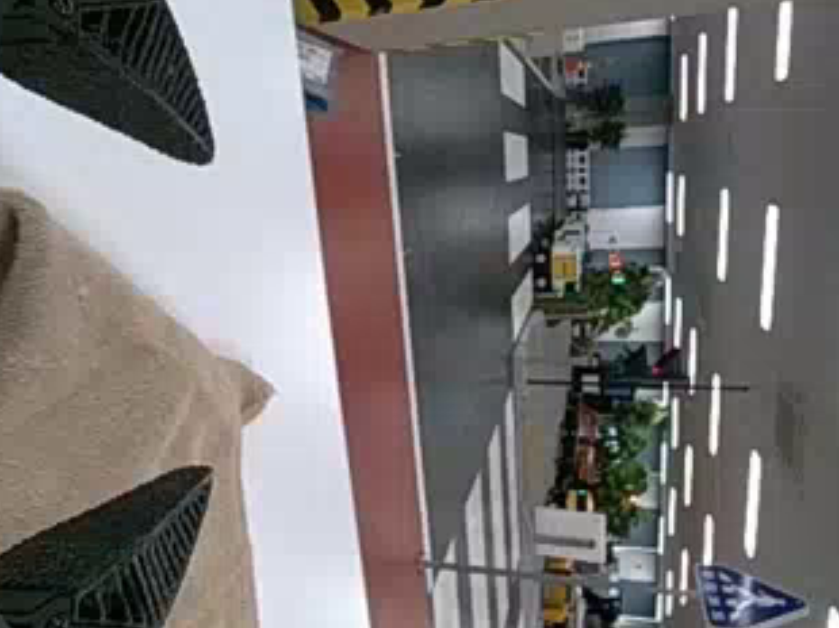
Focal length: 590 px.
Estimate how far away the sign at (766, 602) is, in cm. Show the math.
True size ≈ 49.7 cm
Edges: (699, 602), (805, 602)
Size in the image = 805 − 699 = 106 px
Distance = focal length × true size ÷ size in the image = 590 × 49.7 ÷ 106 = 276.6 cm
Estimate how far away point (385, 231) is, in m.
2.99
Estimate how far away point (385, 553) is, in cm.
299.6
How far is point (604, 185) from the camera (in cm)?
1328.5
